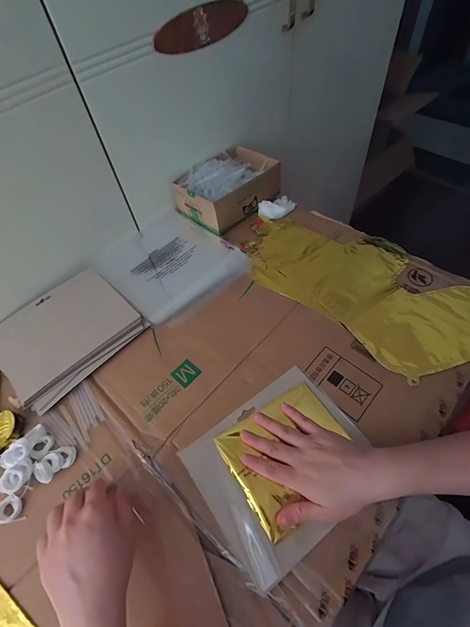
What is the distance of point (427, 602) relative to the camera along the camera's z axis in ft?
1.158

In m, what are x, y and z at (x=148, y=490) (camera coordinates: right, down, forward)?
(-0.102, 0.208, 0.378)

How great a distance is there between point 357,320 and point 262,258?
7.83 inches

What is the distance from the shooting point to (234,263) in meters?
0.584

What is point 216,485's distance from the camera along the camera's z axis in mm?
374

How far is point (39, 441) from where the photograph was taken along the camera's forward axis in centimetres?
41.4

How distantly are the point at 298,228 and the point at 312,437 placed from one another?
389 mm

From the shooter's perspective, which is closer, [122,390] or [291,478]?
[291,478]

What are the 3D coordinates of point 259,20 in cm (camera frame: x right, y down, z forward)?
(5.1, -62.2, 68.2)

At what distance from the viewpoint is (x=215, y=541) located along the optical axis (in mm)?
348

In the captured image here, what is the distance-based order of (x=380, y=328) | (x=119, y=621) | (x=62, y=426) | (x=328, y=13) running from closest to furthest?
1. (x=119, y=621)
2. (x=62, y=426)
3. (x=380, y=328)
4. (x=328, y=13)

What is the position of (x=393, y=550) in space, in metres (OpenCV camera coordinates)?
(0.226, 0.337, 0.458)

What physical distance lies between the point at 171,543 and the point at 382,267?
0.499 meters

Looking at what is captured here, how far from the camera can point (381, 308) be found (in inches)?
19.68

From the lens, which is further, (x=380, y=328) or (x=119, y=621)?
(x=380, y=328)

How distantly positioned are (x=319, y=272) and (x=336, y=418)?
0.239 m

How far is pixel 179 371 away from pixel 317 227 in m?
0.382

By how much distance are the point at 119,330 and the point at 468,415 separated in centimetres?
66.7

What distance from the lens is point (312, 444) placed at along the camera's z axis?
0.372 m

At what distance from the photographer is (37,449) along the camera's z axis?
0.415 meters

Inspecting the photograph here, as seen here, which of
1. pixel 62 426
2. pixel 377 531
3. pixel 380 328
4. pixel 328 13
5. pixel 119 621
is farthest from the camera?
pixel 328 13

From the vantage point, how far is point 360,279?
0.530m

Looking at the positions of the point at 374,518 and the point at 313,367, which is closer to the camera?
the point at 374,518
